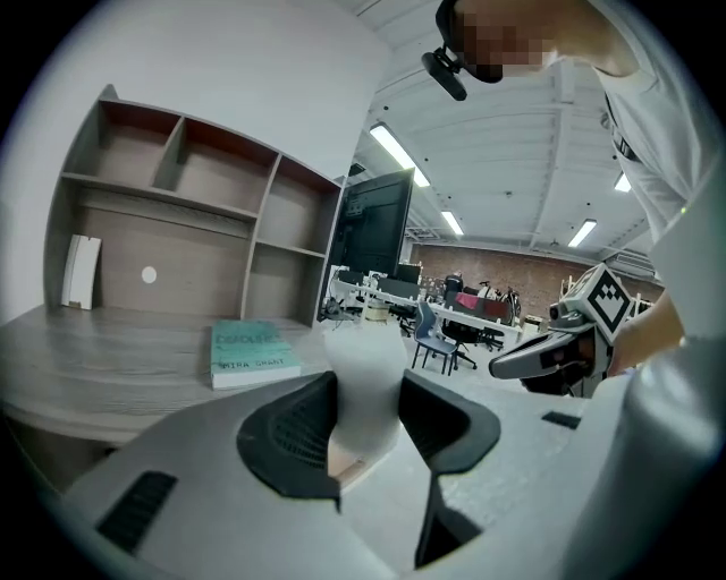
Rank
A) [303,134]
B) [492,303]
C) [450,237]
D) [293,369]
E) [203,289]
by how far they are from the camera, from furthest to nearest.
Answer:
[450,237] → [492,303] → [303,134] → [203,289] → [293,369]

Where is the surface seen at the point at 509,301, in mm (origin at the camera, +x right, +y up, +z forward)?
(1708, -157, 1623)

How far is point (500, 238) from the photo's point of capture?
3752 mm

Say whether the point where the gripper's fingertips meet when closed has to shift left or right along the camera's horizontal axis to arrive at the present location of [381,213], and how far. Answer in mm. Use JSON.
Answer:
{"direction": "right", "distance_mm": 115}

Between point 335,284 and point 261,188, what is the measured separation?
3.513 m

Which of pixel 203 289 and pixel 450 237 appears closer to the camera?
pixel 203 289

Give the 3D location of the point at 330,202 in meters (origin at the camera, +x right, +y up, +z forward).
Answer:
(-0.126, 0.343, 0.630)

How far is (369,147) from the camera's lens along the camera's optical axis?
2.008 m

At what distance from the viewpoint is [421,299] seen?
8.016 feet

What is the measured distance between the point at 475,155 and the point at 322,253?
256.7 centimetres

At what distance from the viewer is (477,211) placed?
3.045 meters

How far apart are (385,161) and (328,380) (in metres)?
3.016

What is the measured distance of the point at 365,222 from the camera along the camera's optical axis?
3.716ft

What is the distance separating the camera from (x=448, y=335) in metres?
2.187

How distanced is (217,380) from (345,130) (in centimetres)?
103.1

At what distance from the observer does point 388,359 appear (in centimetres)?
8.2

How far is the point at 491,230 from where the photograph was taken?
3.616 m

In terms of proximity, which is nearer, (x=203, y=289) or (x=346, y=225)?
(x=203, y=289)

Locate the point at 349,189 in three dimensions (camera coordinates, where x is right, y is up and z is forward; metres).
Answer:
(-0.102, 0.806, 1.278)

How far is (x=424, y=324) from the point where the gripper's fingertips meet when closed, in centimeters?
181.1

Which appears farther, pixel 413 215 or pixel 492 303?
pixel 413 215

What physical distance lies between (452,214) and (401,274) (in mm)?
1676

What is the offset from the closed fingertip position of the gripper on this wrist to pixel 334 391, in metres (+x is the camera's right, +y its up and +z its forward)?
(-0.023, -0.003, -0.026)

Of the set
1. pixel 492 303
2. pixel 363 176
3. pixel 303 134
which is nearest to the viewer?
pixel 303 134

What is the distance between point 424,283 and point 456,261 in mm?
2887

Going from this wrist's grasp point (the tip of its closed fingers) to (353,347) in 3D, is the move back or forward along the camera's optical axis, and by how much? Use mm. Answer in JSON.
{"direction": "back", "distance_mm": 26}

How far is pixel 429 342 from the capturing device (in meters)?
1.702
